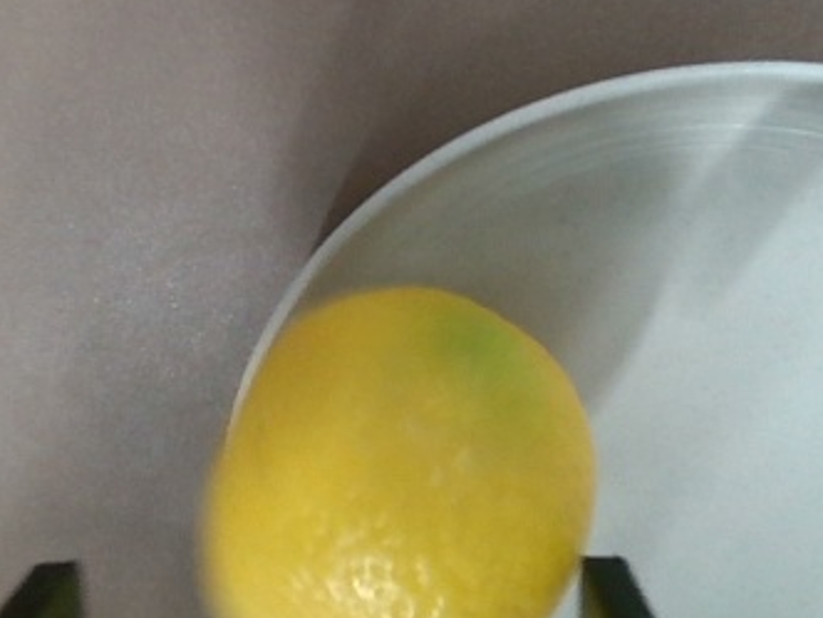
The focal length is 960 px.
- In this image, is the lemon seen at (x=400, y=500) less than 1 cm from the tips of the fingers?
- nope
